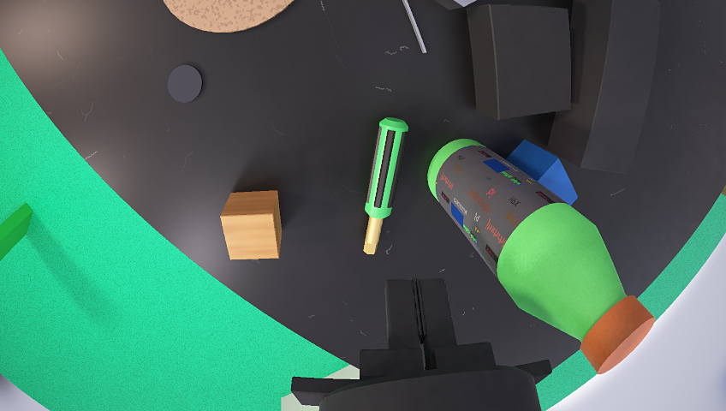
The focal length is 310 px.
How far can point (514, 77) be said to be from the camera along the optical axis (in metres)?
0.158

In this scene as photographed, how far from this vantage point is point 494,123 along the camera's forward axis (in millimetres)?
202

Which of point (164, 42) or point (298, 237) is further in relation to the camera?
point (298, 237)

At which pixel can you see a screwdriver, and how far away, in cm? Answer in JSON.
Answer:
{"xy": [383, 176], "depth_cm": 18.7}

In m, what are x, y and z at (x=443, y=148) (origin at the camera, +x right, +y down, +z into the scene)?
(0.054, -0.039, 0.203)

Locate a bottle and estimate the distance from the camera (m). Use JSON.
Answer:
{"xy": [539, 251], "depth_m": 0.107}

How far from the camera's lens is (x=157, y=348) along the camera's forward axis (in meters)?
1.207

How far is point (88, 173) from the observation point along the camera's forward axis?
774 mm

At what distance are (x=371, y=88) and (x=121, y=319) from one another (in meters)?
1.602

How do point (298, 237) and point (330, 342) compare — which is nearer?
point (298, 237)

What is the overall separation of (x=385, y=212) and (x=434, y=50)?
4.28 inches

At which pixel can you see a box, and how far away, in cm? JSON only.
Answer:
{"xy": [520, 59], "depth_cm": 15.3}

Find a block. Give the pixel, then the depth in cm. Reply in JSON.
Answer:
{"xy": [252, 225], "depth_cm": 17.3}

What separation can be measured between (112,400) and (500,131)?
9.176 feet

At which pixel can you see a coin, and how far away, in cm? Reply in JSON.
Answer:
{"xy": [185, 83], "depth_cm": 15.4}

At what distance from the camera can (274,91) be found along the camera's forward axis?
6.68 inches

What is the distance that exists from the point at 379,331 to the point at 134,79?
294 millimetres

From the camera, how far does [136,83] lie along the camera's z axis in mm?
148

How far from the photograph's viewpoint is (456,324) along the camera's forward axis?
304 millimetres

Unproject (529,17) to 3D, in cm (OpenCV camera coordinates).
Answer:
(9.8, -11.1, 14.1)

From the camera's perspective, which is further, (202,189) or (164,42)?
(202,189)

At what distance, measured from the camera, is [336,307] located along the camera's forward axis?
0.260 meters
